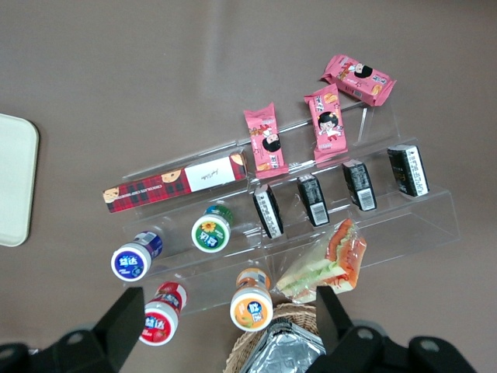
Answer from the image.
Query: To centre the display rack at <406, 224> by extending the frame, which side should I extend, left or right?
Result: Right.
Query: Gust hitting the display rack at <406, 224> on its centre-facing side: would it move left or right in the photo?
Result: Right.
